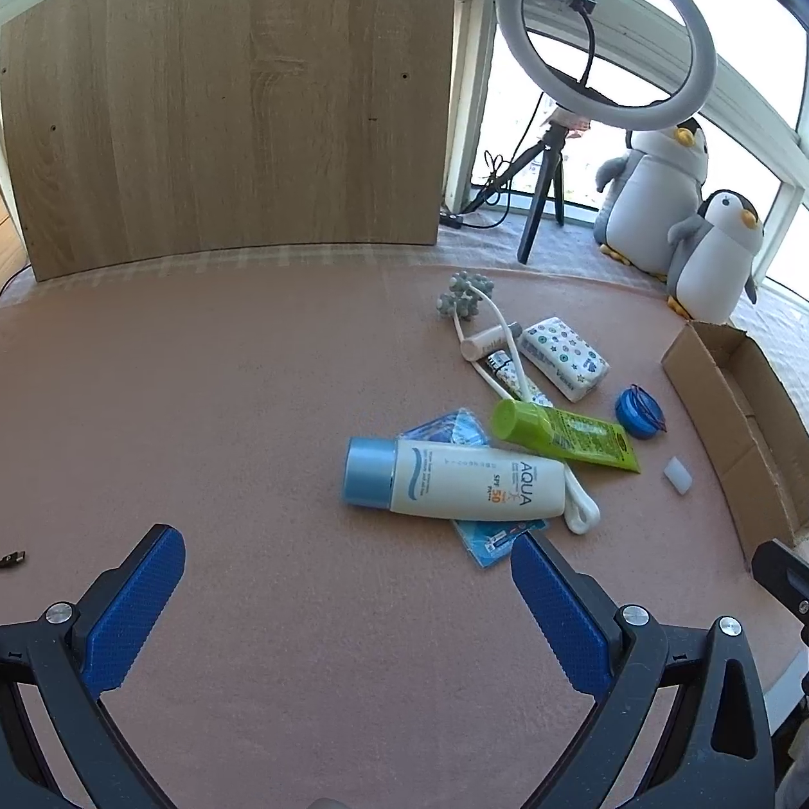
The width across the blue lid near <369, 456> works out to 2.8 cm.
The real-world distance between the small white cap near <676, 471> and the green tube near <555, 433> is approximately 15.1 cm.
At its longest, the blue lid near <369, 456> measures roughly 4.1 cm.
The distance from the camera to the small white cap near <676, 471> comes out to 25.0 cm.
